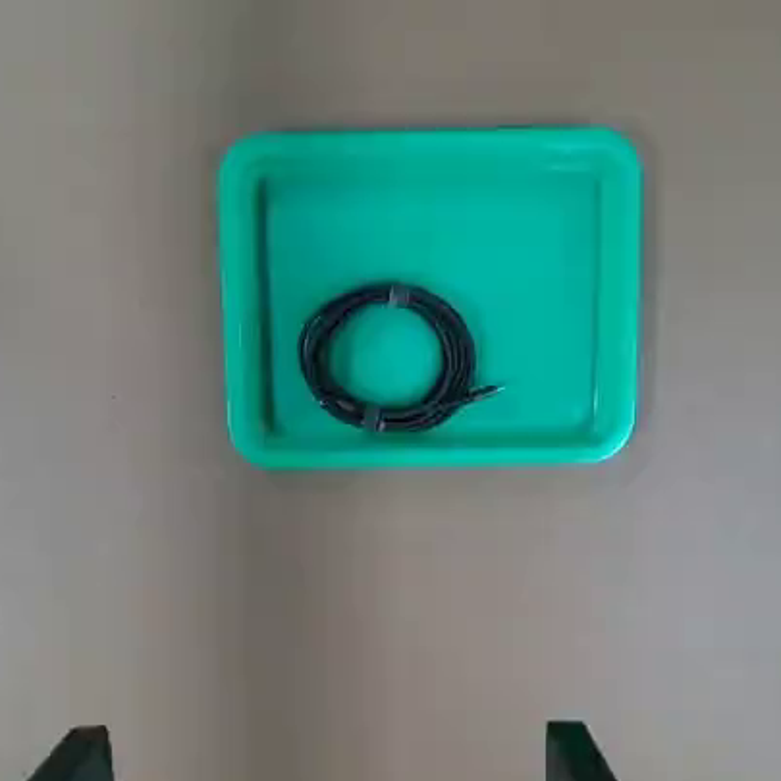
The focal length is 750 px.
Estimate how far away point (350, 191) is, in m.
0.61
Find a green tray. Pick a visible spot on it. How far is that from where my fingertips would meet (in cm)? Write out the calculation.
Where the fingertips would meet: pixel (335, 727), depth ≈ 15.6 cm
Green tray: pixel (249, 292), depth ≈ 60.8 cm
Forward = object depth − fingertip depth = 60.8 − 15.6 = 45.2 cm
Right of the fingertips ≈ -9.5 cm
Down from the fingertips ≈ -19.6 cm
Distance = √(forward² + right² + down²) = √(45.2² + (-9.5)² + (-19.6)²) = 50.2 cm
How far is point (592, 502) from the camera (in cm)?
64.8
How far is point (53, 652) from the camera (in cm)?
67.2
